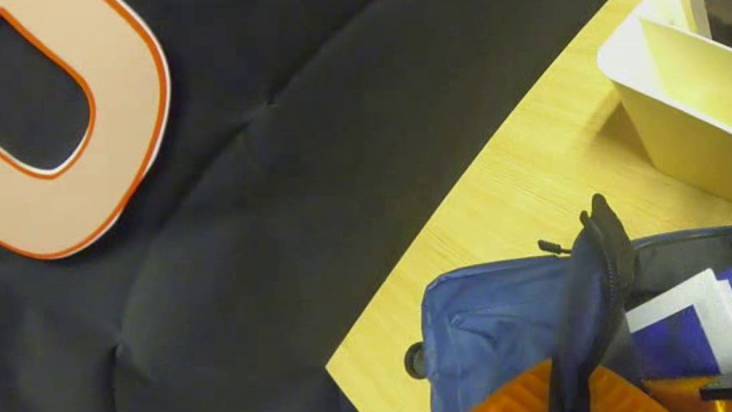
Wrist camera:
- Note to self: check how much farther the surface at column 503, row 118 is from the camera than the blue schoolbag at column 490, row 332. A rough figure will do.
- 24 cm
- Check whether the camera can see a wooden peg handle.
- nope
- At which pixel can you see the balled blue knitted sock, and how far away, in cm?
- No balled blue knitted sock in view, so I can't say.
